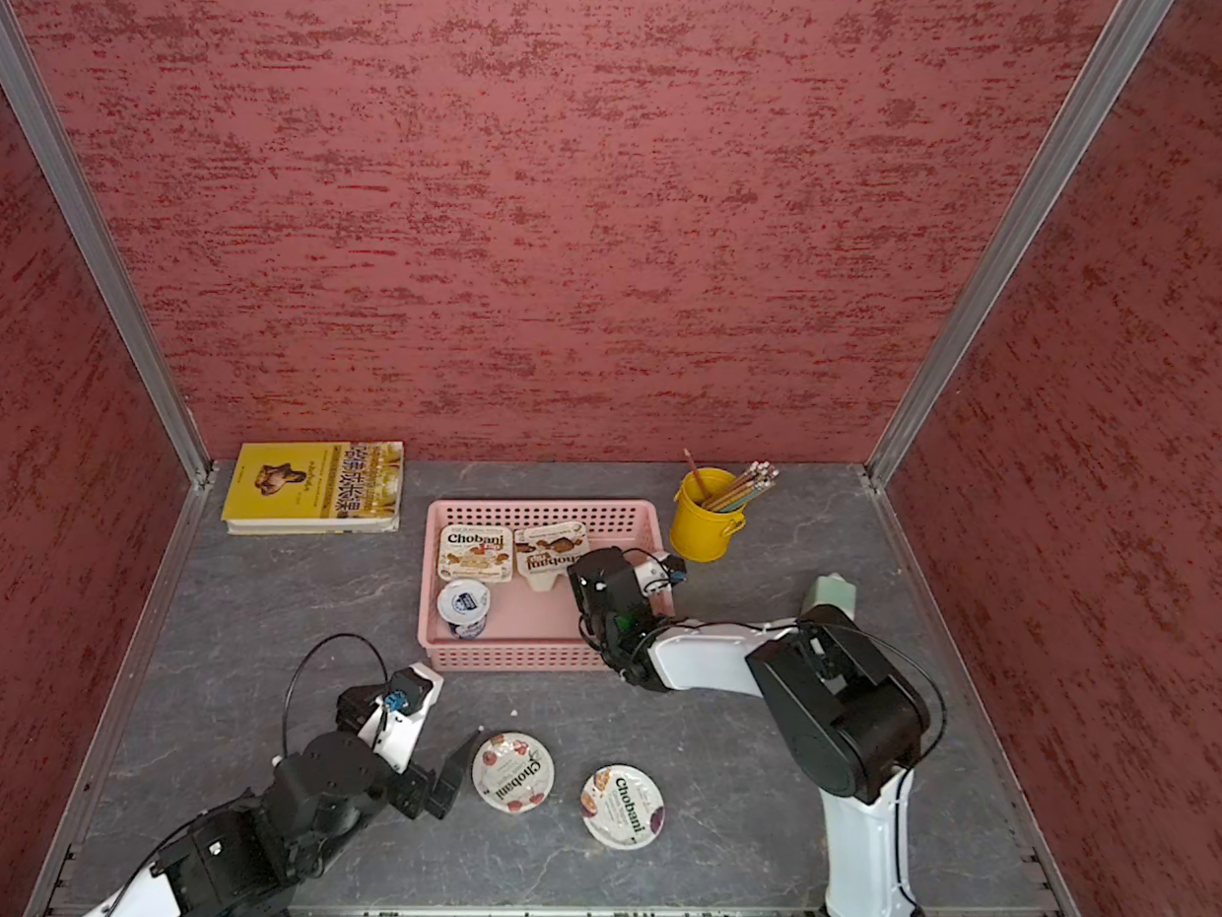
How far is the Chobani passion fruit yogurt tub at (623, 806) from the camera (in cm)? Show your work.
Actual size ≈ 10.0 cm
Edge pixels: (579, 806), (667, 806)
Size in pixels = 667 − 579 = 88 px
Focal length ≈ 710 px
Depth = focal length × actual size ÷ size in pixels = 710 × 10.0 ÷ 88 = 80.7 cm
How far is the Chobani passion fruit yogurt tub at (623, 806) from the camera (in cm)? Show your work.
Actual size ≈ 10.0 cm
Edge pixels: (623, 759), (623, 852)
Size in pixels = 852 − 759 = 93 px
Depth = focal length × actual size ÷ size in pixels = 710 × 10.0 ÷ 93 = 76.3 cm
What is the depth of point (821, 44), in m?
0.78
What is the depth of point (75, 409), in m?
0.92
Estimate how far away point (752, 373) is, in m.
1.12
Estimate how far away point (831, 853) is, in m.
0.63
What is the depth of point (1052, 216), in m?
0.89
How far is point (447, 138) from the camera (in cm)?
84.6
